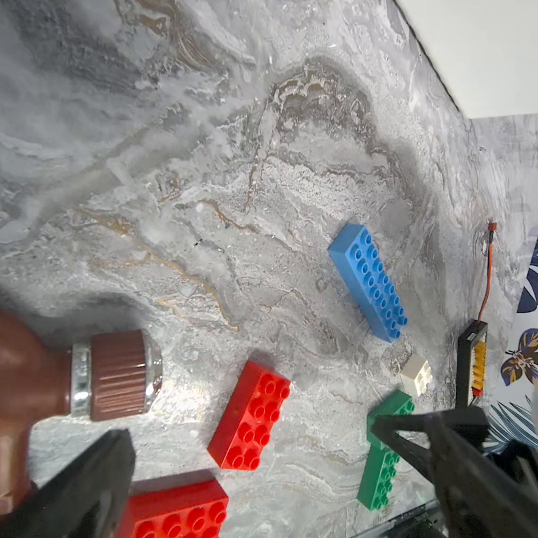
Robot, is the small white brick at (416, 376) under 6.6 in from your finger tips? no
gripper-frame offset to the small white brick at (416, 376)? 6.2 in right; 7.2 in down; 8.5 in forward
